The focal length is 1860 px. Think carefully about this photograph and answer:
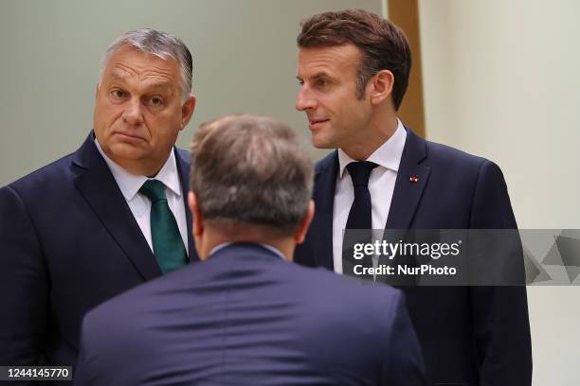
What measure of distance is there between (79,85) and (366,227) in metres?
3.29

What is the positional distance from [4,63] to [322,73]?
10.1 ft

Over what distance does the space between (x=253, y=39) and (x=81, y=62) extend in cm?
83

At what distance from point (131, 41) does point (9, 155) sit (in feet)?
9.82

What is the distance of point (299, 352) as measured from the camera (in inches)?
112

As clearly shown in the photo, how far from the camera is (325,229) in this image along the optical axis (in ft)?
16.7

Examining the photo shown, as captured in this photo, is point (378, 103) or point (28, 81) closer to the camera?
point (378, 103)

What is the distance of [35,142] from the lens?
8008mm

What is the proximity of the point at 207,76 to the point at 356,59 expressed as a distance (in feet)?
10.3

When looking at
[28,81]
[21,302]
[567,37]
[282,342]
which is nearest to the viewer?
[282,342]

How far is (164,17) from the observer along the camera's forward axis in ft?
27.3

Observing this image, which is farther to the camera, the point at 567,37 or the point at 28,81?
the point at 28,81

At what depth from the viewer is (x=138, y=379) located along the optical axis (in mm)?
2916

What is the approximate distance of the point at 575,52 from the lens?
6.52 m

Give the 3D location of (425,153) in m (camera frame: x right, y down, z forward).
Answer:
(0.38, -0.11, 5.20)

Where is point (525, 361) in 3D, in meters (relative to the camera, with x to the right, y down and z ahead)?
(0.63, 0.45, 4.96)

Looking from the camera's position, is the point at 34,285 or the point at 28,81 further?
the point at 28,81

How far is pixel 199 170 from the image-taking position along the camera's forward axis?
3160 millimetres

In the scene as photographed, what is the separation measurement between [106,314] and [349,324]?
0.42 m

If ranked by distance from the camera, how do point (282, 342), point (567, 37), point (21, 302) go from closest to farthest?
point (282, 342), point (21, 302), point (567, 37)

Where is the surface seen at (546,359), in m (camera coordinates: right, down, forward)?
(1.00, 0.65, 7.26)

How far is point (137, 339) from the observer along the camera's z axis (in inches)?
117

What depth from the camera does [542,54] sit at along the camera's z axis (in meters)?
7.04
